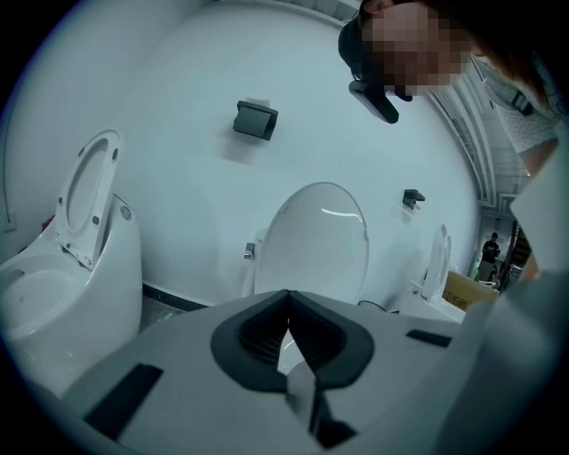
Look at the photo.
Prompt: Give me the depth of the spot at pixel column 319, row 269. Reply in plain English.
Response: 37.7 cm or so.

Prompt: the spot at pixel column 262, row 163 further than 40 cm from cam
Response: Yes.

Prompt: Farther one, the spot at pixel column 401, row 283 or the spot at pixel column 336, row 139? Reply in plain English.
Response: Farther: the spot at pixel column 401, row 283

Prompt: Looking at this photo, what's the depth of the spot at pixel column 284, row 245? Reply in plain English.
Response: Approximately 34.9 cm.

Prompt: Is the spot at pixel column 372, row 231 nearer to the camera than the spot at pixel column 171, row 268, or the other way round? Reply in plain English.
Response: It looks like the spot at pixel column 171, row 268 is nearer.

